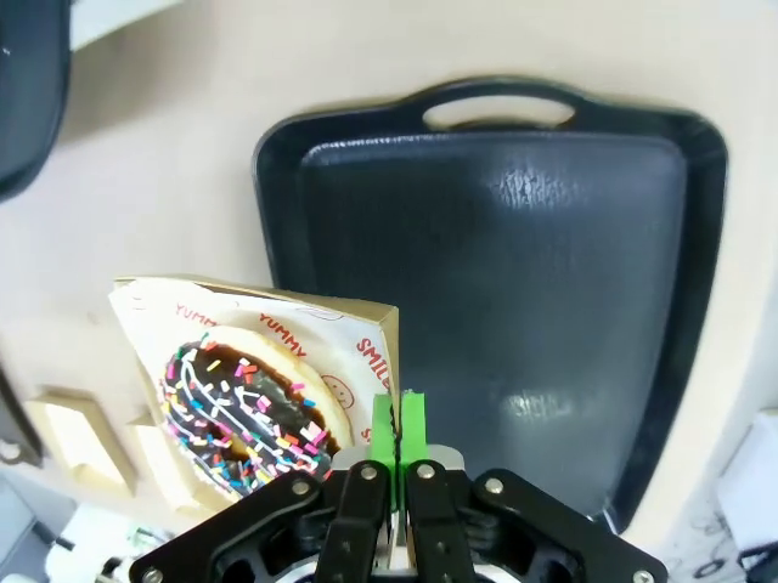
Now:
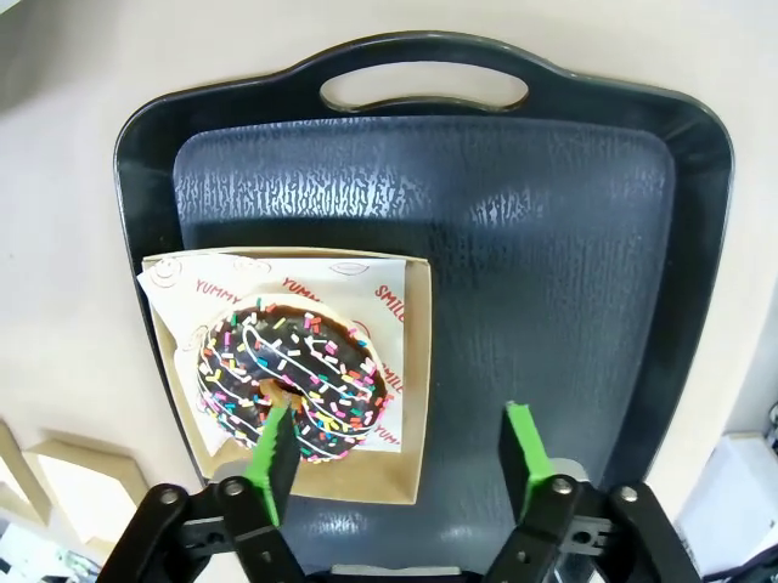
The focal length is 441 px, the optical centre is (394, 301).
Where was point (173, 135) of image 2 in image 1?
[299, 146]
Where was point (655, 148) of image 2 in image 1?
[671, 151]
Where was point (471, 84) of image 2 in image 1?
[531, 108]
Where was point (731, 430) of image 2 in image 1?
[767, 407]
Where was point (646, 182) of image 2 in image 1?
[663, 178]
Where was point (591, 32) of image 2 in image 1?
[619, 64]
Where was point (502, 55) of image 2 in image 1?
[551, 90]
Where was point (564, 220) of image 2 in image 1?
[603, 208]
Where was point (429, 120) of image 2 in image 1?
[502, 136]
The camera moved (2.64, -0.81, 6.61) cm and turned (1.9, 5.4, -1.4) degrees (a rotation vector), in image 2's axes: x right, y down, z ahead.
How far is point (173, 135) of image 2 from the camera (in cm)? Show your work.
Same point in image 1: (299, 146)
Lens distortion: too large to triangulate
Depth ≈ 18.0 cm
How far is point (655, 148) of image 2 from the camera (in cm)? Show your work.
Same point in image 1: (671, 151)
Lens distortion: too large to triangulate
Depth ≈ 17.5 cm
